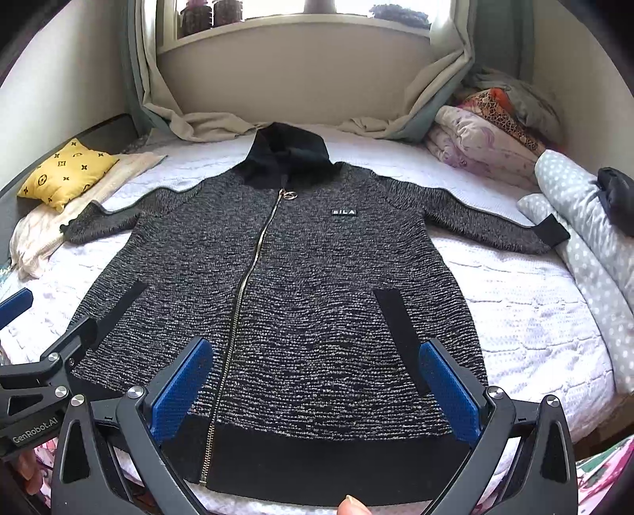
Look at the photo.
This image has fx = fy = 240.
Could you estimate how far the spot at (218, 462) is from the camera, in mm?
It's 135 millimeters away.
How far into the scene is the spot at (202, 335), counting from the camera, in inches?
Approximately 9 inches.
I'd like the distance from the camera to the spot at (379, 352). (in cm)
Close to 20 centimeters.
